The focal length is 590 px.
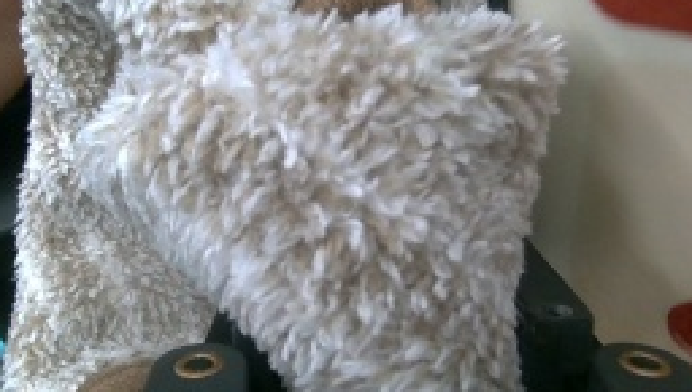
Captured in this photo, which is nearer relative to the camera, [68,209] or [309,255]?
[309,255]

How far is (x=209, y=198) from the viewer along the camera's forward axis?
0.249 feet

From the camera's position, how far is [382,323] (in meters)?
0.07

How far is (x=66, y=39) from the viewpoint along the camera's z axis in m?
0.11

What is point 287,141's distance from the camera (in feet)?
0.25

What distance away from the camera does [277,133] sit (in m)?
0.08

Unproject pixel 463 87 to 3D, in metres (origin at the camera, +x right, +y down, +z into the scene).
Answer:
(0.015, -0.014, 0.077)

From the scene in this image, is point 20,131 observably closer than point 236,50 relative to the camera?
No

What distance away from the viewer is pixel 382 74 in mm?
77

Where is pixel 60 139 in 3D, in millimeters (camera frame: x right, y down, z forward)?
(-55, -11, 113)

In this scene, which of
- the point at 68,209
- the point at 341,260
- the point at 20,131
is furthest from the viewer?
the point at 20,131

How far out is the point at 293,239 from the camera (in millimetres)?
74

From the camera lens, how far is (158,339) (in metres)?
0.12

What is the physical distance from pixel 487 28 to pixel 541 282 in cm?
3.7

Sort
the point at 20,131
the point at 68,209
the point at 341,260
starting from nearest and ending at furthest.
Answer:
the point at 341,260 < the point at 68,209 < the point at 20,131

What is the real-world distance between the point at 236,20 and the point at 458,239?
0.142 ft

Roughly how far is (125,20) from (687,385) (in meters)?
0.09

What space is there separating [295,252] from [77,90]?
0.206ft

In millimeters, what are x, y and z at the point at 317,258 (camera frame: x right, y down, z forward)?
(-4, 8, 73)

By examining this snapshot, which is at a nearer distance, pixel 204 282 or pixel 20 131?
pixel 204 282

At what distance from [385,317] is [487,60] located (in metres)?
0.04

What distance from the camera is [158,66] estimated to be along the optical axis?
8.4 cm

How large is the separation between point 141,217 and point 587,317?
6.2cm
